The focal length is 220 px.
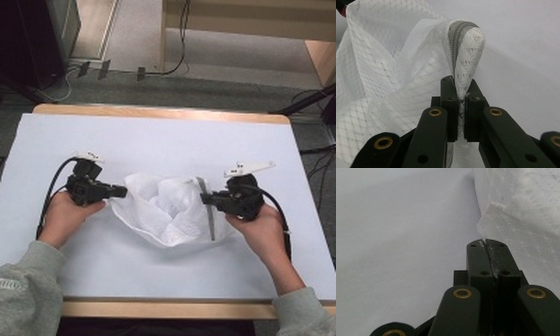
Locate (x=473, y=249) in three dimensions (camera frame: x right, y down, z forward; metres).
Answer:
(0.013, -0.001, 0.112)

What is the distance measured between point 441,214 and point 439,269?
0.148 ft

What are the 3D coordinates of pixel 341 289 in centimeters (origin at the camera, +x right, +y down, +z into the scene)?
(-5.9, 2.1, 12.7)

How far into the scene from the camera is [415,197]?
0.17 metres

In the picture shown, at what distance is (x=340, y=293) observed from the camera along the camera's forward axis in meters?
0.13

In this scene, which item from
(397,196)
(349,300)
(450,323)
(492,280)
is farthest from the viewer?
(397,196)

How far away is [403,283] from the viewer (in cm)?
14.0

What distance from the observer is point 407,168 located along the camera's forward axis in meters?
0.18

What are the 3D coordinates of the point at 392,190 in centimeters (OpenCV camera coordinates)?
(-4.0, -4.5, 16.5)

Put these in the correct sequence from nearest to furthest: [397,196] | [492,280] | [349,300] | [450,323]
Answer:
[450,323]
[492,280]
[349,300]
[397,196]

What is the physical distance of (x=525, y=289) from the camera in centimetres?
7.7

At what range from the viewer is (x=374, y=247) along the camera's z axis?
143mm

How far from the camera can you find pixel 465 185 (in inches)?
7.56

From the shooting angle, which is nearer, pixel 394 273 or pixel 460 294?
pixel 460 294

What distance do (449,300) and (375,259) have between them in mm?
82

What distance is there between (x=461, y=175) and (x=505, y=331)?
148mm

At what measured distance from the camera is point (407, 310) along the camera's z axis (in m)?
0.13

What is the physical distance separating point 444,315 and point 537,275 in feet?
0.43

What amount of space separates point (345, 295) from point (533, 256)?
134 mm

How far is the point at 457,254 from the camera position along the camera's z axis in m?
0.16

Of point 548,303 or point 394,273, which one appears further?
point 394,273

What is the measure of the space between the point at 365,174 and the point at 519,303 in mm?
142
